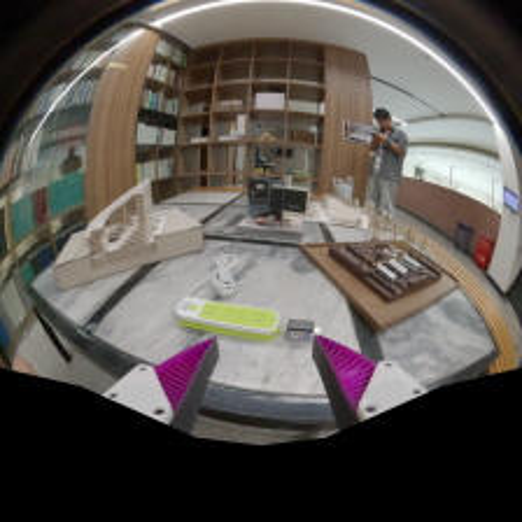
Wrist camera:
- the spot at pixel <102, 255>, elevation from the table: 6.9 centimetres.
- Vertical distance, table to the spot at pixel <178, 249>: 2.3 centimetres.
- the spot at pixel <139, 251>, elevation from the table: 4.8 centimetres.
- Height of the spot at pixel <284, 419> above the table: 0.0 centimetres.
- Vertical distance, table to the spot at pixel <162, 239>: 6.9 centimetres.
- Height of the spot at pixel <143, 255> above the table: 3.2 centimetres.
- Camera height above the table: 29.0 centimetres.
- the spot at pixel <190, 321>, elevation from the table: 1.8 centimetres.
